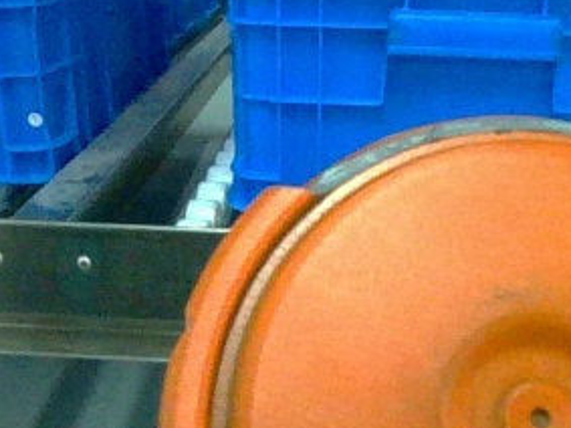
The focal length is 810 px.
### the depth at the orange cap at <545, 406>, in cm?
Around 8 centimeters.

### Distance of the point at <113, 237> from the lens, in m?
I'd estimate 0.51 meters.

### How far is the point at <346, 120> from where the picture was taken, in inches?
Close to 21 inches.

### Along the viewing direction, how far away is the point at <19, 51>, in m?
Close to 0.58 meters.

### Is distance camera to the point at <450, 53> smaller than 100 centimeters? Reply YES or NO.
YES

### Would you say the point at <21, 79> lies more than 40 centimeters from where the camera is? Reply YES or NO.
YES

